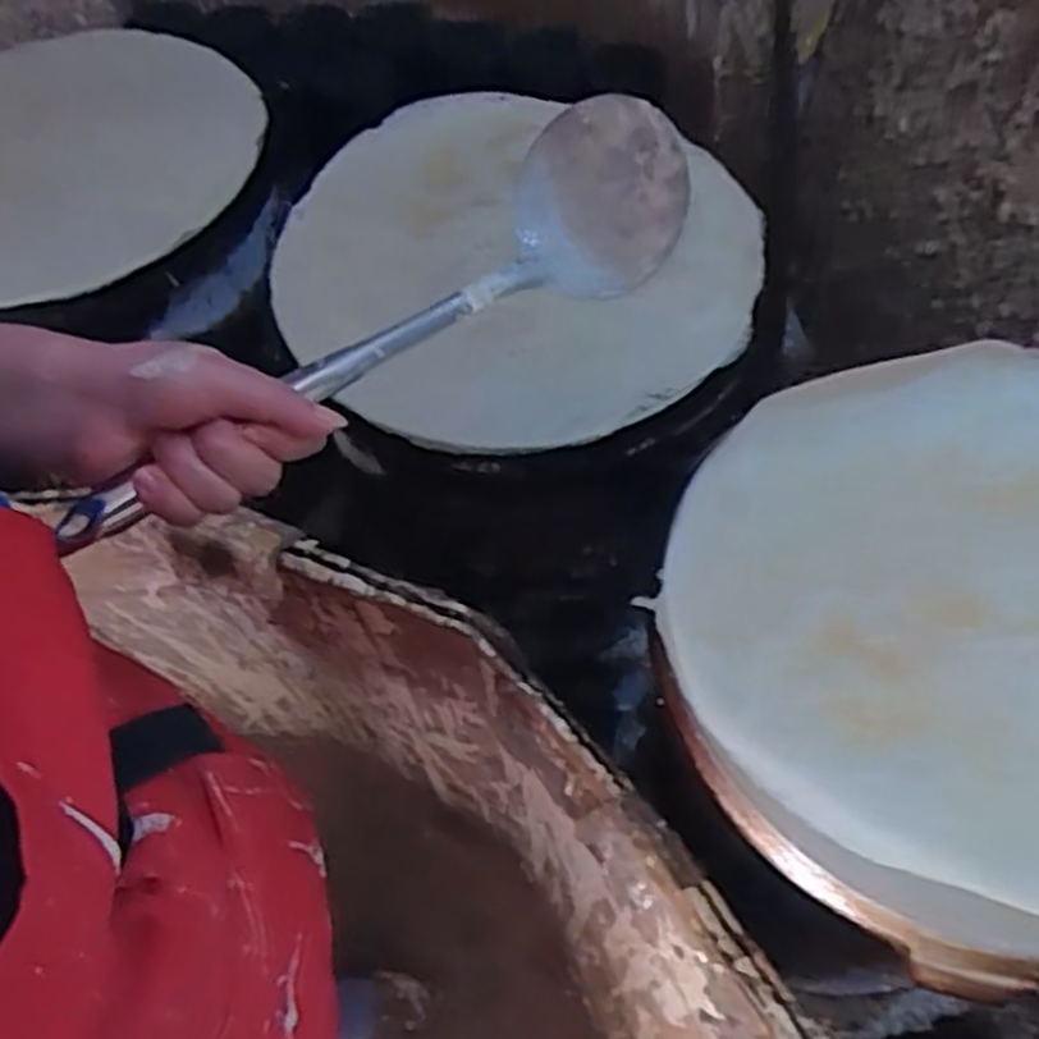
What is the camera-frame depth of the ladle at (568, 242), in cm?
44.1
